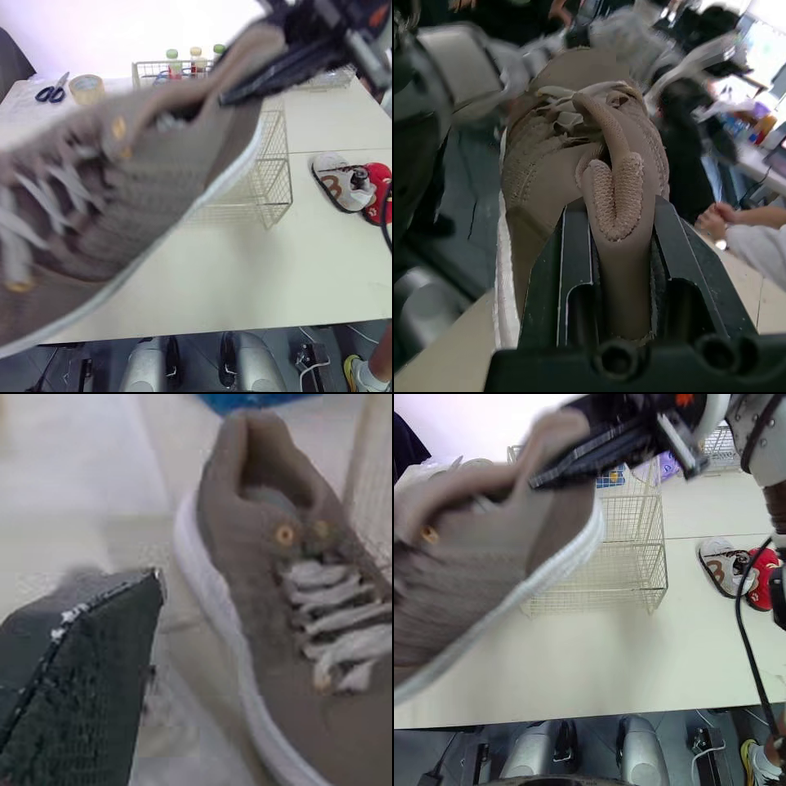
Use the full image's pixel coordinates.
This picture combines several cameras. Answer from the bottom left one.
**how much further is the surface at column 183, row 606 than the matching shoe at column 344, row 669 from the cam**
9.9 cm

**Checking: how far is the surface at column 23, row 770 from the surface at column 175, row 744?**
27.7 cm

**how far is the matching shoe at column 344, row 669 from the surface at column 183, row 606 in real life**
12.8 cm

